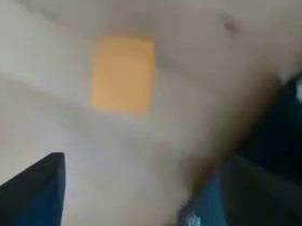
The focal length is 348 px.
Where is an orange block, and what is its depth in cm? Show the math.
Position in the image: (121, 74)
Edge pixels: (92, 70), (152, 77)
Apparent size = sqrt((152 - 92)**2 + (77 - 70)**2) = 60 px
Actual size ~ 3.0 cm
Depth = focal length * actual size / apparent size = 348 * 3.0 / 60 = 17.4 cm
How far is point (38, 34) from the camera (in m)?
0.201
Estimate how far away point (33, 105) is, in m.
0.227
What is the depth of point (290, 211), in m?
0.070
